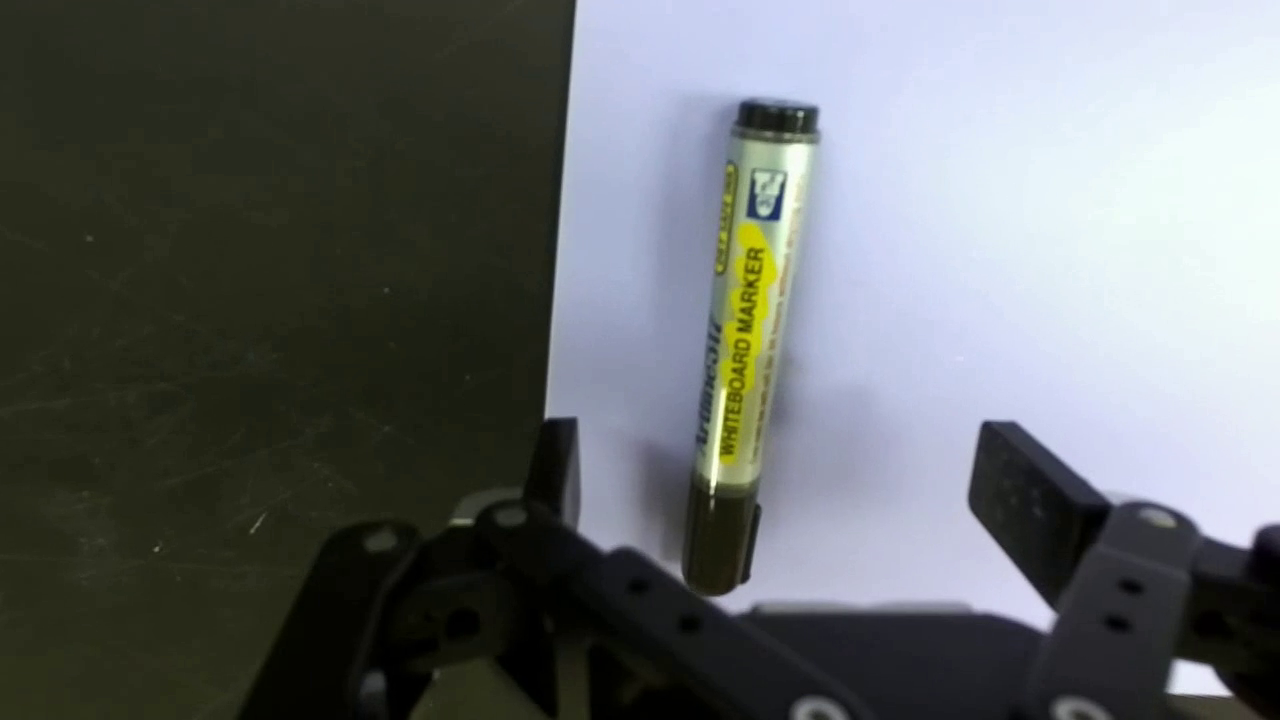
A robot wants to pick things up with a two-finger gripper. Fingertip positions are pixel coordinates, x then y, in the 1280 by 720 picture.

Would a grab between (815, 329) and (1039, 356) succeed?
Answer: No

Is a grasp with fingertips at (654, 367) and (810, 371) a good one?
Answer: Yes

